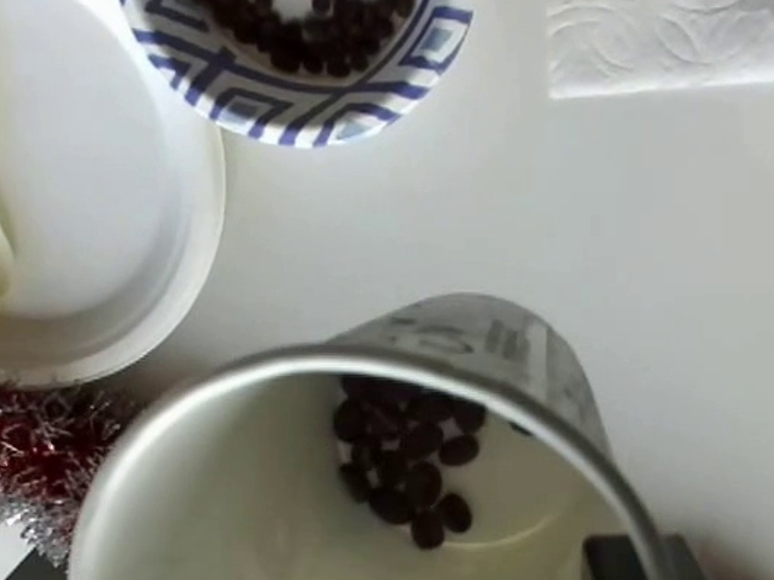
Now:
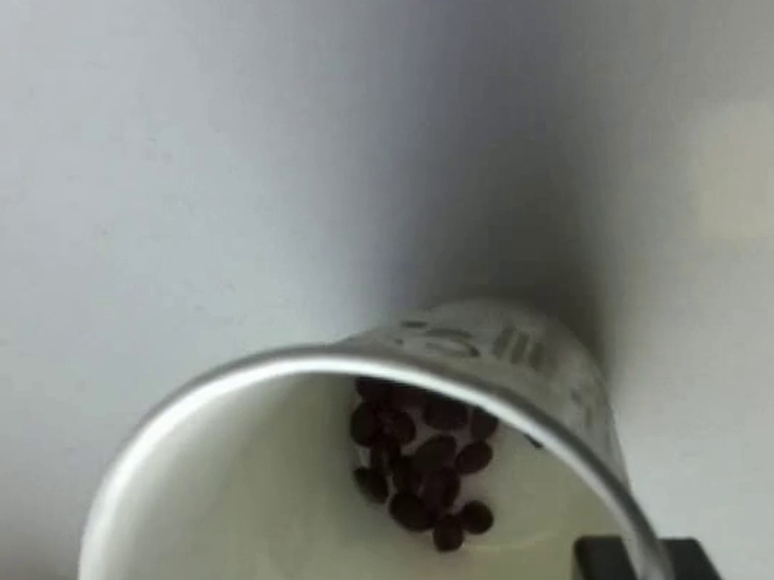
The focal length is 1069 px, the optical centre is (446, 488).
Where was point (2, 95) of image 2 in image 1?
[491, 219]
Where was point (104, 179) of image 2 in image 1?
[539, 256]
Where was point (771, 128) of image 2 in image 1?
out of view
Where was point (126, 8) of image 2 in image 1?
[557, 175]
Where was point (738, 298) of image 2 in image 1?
out of view
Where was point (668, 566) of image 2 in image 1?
on the gripper
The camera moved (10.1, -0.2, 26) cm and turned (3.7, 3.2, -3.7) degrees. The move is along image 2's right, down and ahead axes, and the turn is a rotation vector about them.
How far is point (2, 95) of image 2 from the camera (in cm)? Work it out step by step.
Same point in image 1: (491, 219)
Lens distortion: small
Corrected for the turn = (491, 219) rotated by (-3.7, -3.2, 3.7) degrees = (446, 293)
Parallax in x = 446 - 2 = 444 px
Pixels from centre = 446 - 446 = 0 px
Depth = (focal length * move right - pixels from centre * move ahead) / parallax = (1069 * 10.1 - 0 * 26) / 444 = (10796.9 - 0) / 444 = 10796.9 / 444 = 24.3 cm
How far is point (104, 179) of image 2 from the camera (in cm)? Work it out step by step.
Same point in image 1: (539, 256)
Lens distortion: small
Corrected for the turn = (539, 256) rotated by (-3.7, -3.2, 3.7) degrees = (491, 332)
Parallax in x = 491 - 104 = 387 px
Pixels from centre = 491 - 446 = 45 px
Depth = (focal length * move right - pixels from centre * move ahead) / parallax = (1069 * 10.1 - 45 * 26) / 387 = (10796.9 - 1170) / 387 = 9626.9 / 387 = 24.9 cm
